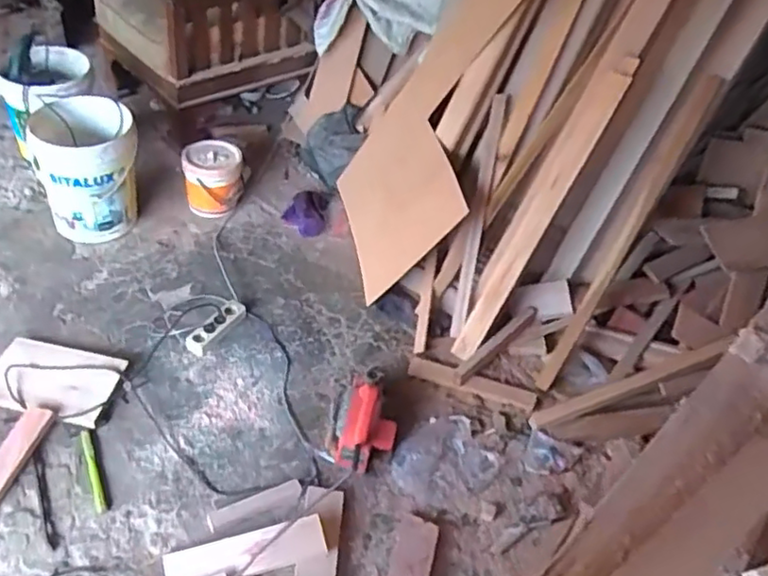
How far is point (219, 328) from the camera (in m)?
1.80
